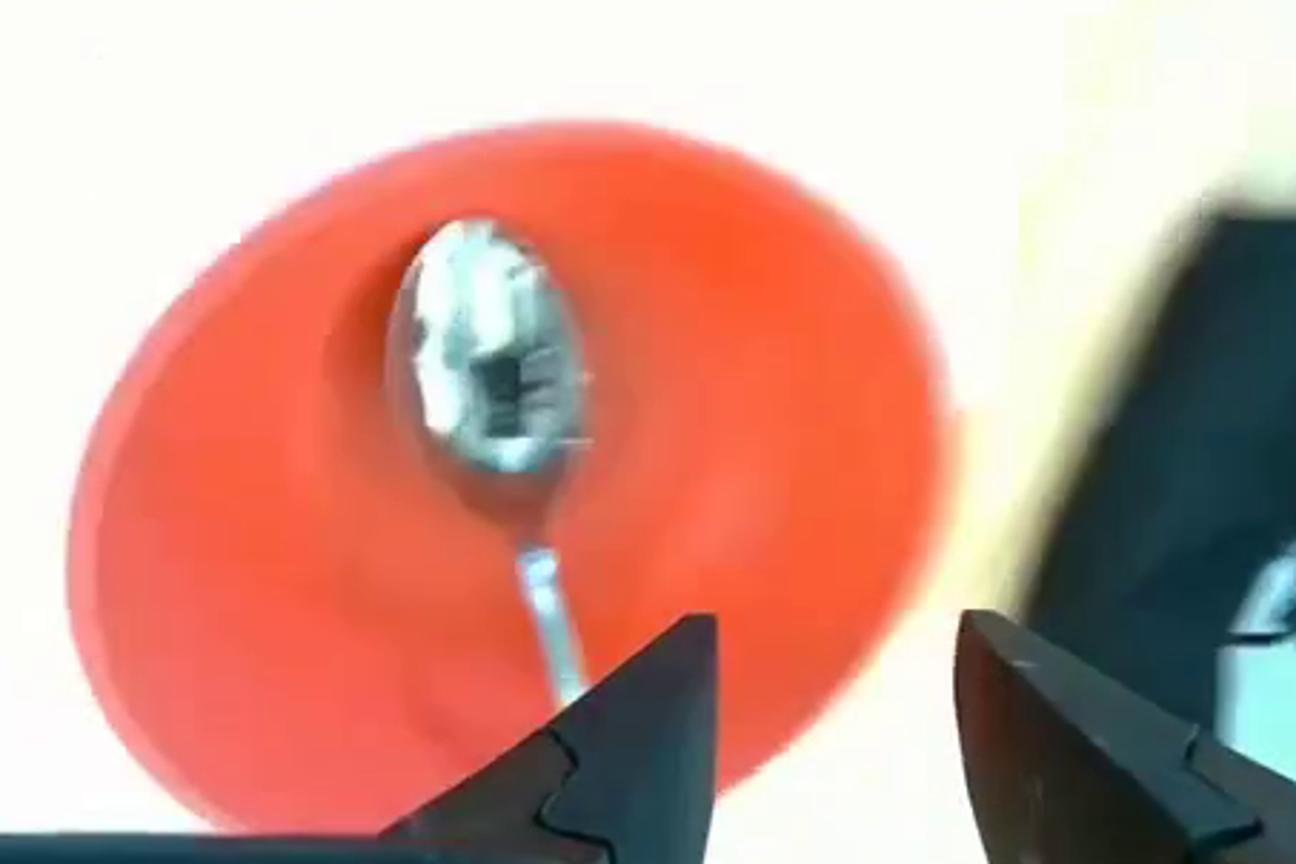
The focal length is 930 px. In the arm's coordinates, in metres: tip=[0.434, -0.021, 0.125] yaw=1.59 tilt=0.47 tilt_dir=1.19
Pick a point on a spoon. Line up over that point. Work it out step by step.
Spoon: at (493, 370)
Spot straight below the gripper: (593, 360)
Offset right in the image ≈ -0.021 m
Offset up in the image ≈ 0.003 m
Image right, in the arm's axes = (cos(yaw), sin(yaw)) = (cos(1.59), sin(1.59)) = (-0.019, 1.000)
Image up, in the arm's axes = (-sin(yaw), cos(yaw)) = (-1.000, -0.019)
Move = offset right × image right + offset up × image up = -0.021 × (-0.019, 1.000) + 0.003 × (-1.000, -0.019) = (-0.003, -0.021) m
New position = tip + move = (0.434, -0.021) + (-0.003, -0.021) = (0.431, -0.042) m
Length of the move = √((-0.003)² + (-0.021)²) = 0.021 m
Lined up to begin with (within 0.02 m)? 0.021 ≥ 0.02, so no
